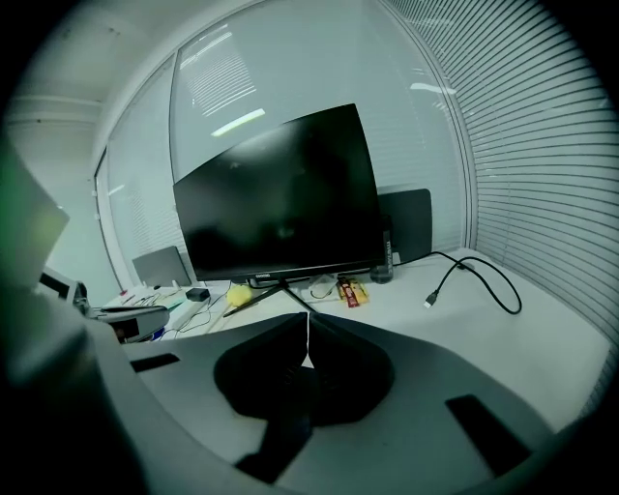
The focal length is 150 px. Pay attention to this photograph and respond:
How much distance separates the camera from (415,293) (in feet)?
1.056

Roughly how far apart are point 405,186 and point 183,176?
946 millimetres

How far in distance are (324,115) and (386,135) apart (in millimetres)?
284

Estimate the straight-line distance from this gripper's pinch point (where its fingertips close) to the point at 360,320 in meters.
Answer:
0.251

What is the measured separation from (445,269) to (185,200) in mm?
869

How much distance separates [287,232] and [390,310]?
0.301 m

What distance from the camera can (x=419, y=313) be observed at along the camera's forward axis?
261 millimetres

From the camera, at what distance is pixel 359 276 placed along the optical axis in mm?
469

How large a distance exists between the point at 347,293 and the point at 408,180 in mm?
431

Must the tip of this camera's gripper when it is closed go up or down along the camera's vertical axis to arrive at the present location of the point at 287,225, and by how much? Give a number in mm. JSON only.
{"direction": "up", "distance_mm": 97}

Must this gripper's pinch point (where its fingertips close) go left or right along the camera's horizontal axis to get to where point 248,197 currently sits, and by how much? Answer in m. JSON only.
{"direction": "left", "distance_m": 0.147}

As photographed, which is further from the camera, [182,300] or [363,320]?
[182,300]

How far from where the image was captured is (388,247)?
364 mm

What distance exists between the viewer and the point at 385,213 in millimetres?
421

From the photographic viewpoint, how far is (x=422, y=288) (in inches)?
12.94

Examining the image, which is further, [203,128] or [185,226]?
[203,128]

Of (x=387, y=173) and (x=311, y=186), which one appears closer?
(x=311, y=186)

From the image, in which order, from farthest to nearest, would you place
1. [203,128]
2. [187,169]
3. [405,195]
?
[187,169], [203,128], [405,195]

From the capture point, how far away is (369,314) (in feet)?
0.997

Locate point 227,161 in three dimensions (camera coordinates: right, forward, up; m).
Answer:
(-0.217, 0.318, 0.216)

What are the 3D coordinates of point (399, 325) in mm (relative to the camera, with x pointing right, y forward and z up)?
(184, 253, -167)

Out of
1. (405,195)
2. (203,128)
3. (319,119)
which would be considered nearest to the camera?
(319,119)

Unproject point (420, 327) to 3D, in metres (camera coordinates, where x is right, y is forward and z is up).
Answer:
(0.219, 0.229, -0.165)

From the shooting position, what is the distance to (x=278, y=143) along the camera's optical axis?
284 millimetres

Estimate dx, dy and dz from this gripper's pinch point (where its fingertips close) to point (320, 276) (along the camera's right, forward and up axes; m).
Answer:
(0.037, 0.357, -0.047)

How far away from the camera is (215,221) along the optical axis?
0.370 metres

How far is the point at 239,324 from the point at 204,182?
16.38 inches
